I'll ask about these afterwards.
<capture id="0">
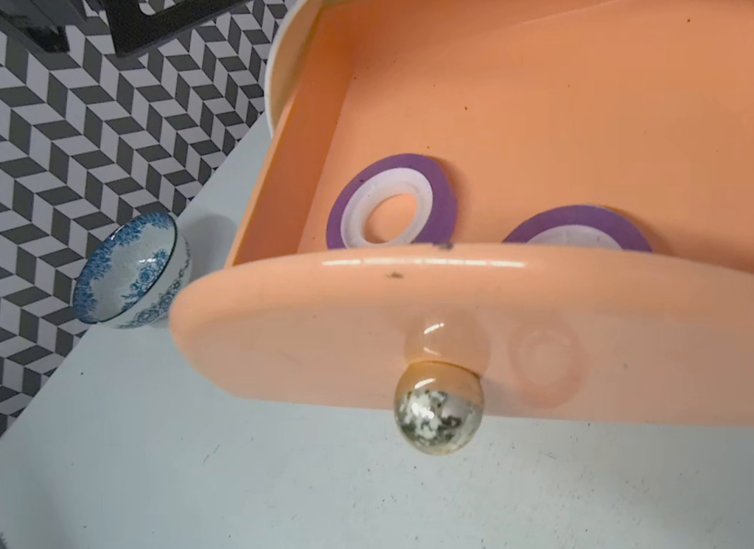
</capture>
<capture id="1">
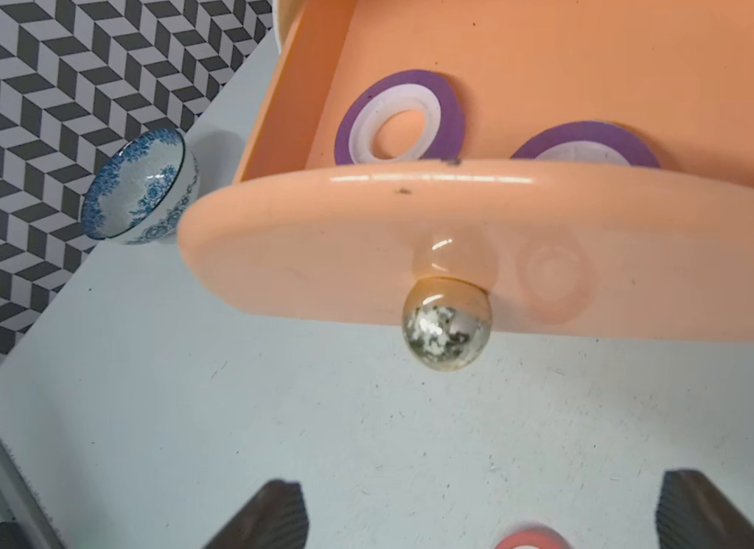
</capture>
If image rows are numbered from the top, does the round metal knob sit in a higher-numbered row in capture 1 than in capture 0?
No.
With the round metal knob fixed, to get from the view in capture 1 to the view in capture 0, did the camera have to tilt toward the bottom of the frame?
No.
